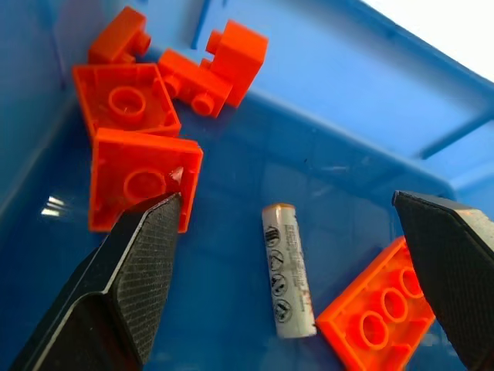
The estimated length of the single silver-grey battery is 54 mm.
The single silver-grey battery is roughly 15 mm across.
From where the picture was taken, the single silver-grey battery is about 123 mm away.
